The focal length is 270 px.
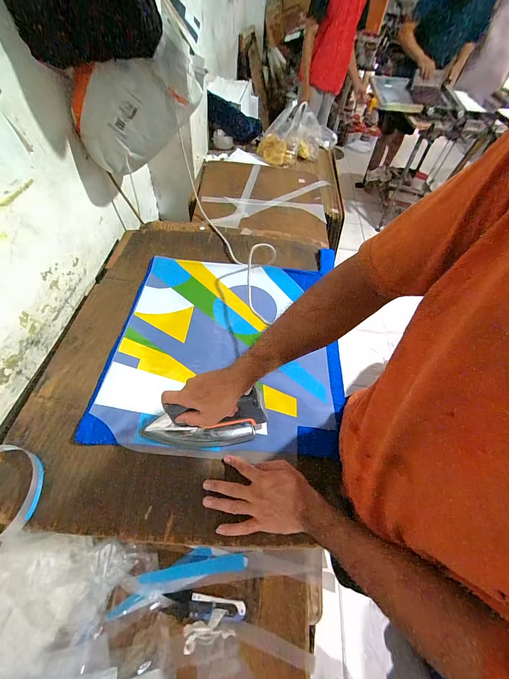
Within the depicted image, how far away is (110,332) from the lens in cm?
64.3

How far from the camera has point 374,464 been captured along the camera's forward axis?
0.321m

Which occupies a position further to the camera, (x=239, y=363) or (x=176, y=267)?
(x=176, y=267)

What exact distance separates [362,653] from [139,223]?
1.684 meters

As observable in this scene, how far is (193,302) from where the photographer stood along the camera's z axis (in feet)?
2.439

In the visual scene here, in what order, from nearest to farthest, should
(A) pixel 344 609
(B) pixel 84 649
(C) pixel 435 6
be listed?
(B) pixel 84 649 < (A) pixel 344 609 < (C) pixel 435 6

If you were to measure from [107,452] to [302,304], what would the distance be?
1.392 feet

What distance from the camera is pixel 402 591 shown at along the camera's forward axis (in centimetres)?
28.5

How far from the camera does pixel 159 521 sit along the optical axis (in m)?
0.435

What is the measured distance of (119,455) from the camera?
0.485 meters

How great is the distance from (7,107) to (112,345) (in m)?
0.450

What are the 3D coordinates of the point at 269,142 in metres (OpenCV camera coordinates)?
(0.063, -0.826, 1.150)

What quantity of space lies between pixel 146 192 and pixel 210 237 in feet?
1.410

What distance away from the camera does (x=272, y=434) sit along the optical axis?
0.525 meters

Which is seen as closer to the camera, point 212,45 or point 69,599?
point 69,599

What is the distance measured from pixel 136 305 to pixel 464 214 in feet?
2.158

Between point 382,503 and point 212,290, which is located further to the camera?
point 212,290

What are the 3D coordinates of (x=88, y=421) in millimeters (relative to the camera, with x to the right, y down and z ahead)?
(-313, 154, 518)

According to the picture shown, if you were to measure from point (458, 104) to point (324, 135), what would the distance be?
4.524 ft

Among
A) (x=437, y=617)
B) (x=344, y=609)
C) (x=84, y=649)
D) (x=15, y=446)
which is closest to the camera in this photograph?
(x=437, y=617)

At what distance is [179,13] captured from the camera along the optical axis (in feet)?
1.797

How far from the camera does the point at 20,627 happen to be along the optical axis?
0.371 m

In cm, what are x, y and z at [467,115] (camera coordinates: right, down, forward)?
(136.7, -143.4, 175.9)
